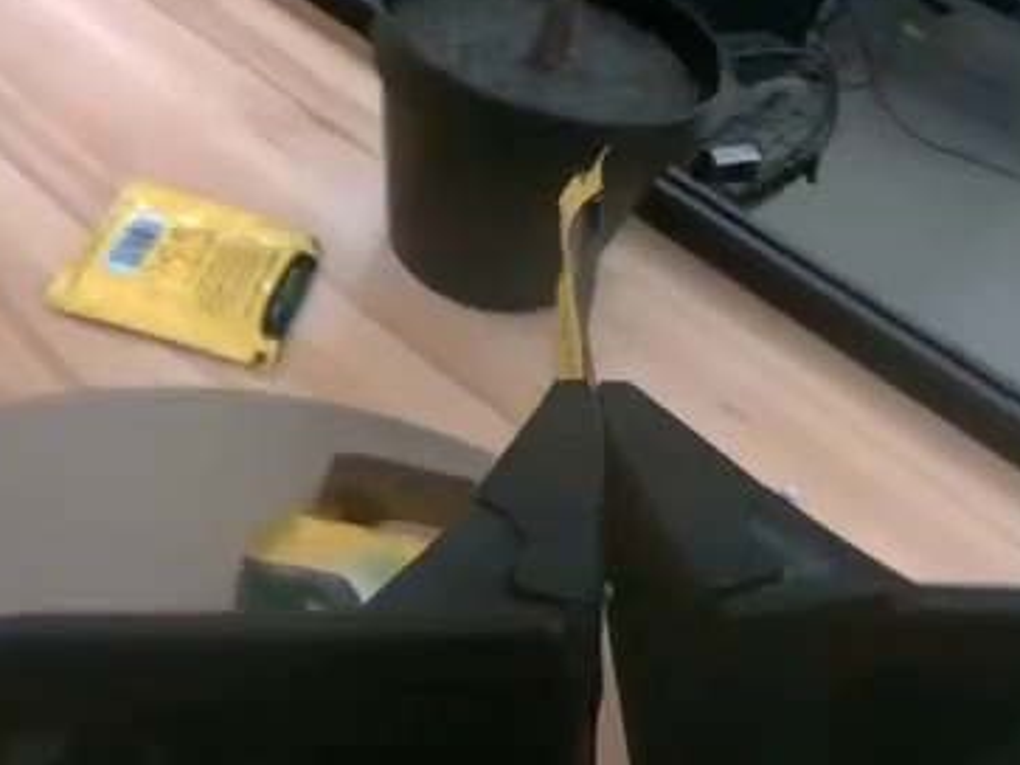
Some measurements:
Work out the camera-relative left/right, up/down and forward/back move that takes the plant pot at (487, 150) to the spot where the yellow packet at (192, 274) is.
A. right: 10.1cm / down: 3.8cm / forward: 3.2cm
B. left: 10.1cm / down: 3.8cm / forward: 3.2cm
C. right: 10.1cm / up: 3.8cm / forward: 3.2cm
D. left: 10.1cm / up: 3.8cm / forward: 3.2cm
B
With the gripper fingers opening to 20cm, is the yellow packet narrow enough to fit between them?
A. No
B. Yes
B
